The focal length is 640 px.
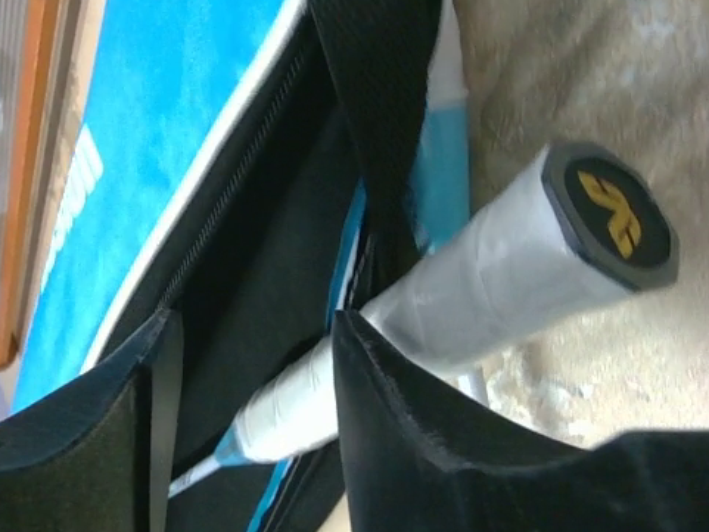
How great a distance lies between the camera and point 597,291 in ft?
0.350

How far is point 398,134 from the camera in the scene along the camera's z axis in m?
0.130

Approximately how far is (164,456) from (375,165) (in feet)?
0.237

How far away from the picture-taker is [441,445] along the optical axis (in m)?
0.075

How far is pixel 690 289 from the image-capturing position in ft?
0.478

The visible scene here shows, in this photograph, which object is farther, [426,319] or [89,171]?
[89,171]

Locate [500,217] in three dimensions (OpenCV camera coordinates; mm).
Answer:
(25, -9, 117)

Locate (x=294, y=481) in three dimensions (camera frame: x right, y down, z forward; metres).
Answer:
(-0.026, 0.093, 0.276)

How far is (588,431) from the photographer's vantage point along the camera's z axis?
173 millimetres

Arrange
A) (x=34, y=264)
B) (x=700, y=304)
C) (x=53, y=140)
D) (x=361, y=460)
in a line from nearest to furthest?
(x=361, y=460) → (x=700, y=304) → (x=53, y=140) → (x=34, y=264)

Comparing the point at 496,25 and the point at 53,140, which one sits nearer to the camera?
the point at 496,25

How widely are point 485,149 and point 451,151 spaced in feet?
0.070

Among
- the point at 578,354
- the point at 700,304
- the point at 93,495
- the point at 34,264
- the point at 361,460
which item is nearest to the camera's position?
the point at 93,495

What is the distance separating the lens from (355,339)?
0.125 m

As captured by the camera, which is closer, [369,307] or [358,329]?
[358,329]

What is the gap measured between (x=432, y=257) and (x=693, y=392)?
0.067 meters

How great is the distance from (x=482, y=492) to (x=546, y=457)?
20mm

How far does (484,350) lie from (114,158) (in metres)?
0.097

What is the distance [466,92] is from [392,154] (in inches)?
1.77

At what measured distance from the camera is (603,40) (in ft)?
0.473

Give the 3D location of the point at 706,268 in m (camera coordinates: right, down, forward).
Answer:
(0.072, 0.001, 0.142)

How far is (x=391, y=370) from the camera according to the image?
10.6cm

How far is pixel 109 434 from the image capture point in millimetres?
80
